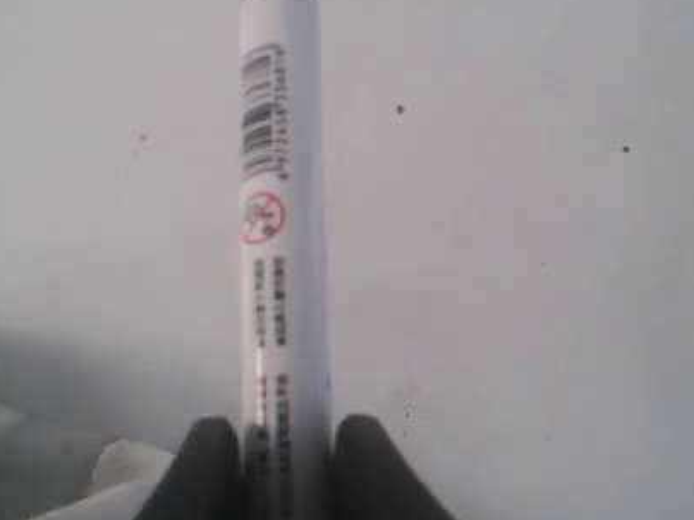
Is the spot at pixel (93, 280) less than 20 centimeters out from the lens? Yes or no?
no

What is the depth value of the spot at pixel (48, 160)?
32.1 centimeters

Range to the spot at pixel (487, 385)?
28.9 centimeters

Estimate how far from the lens the spot at pixel (493, 359) is.
29.1 centimeters

